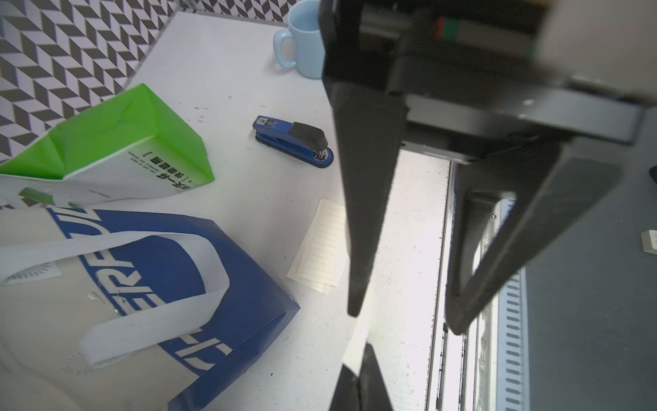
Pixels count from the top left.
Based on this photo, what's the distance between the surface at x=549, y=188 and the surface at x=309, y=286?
About 333 millimetres
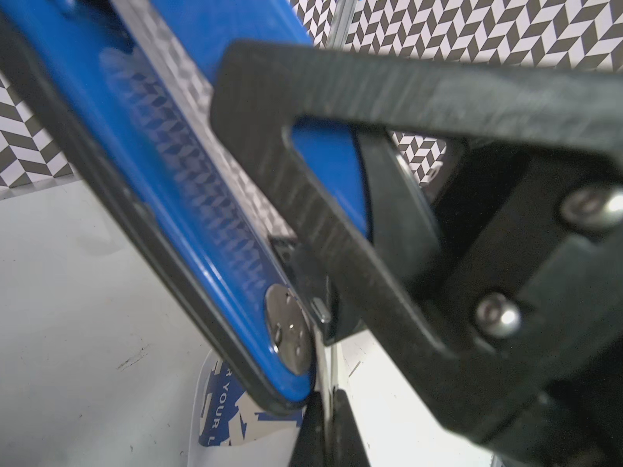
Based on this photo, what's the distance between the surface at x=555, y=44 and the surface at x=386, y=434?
About 624 millimetres
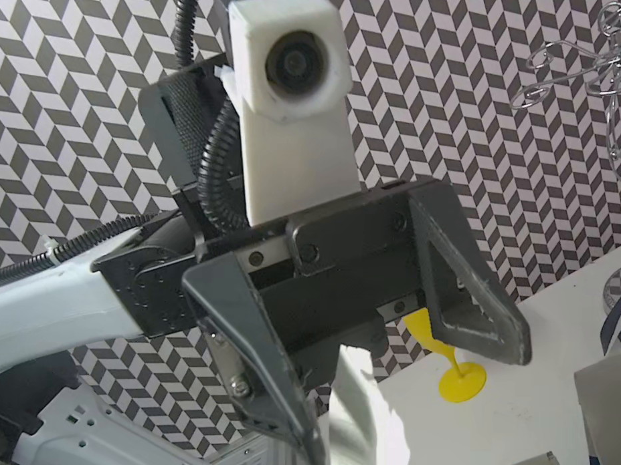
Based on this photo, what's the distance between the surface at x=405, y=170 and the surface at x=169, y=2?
About 365 millimetres
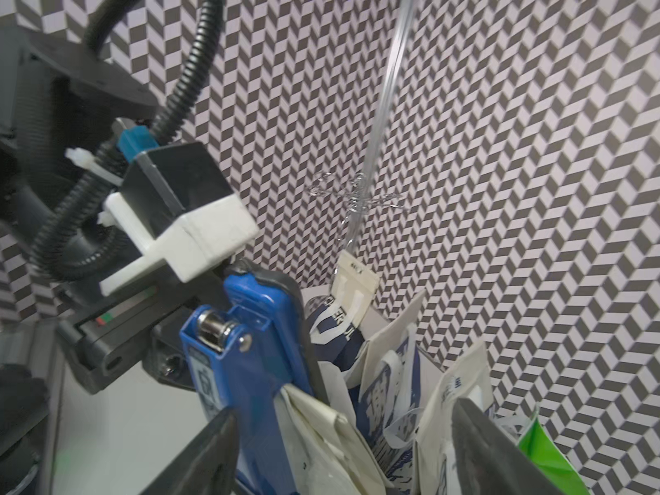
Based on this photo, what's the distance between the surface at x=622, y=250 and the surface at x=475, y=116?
About 335 millimetres
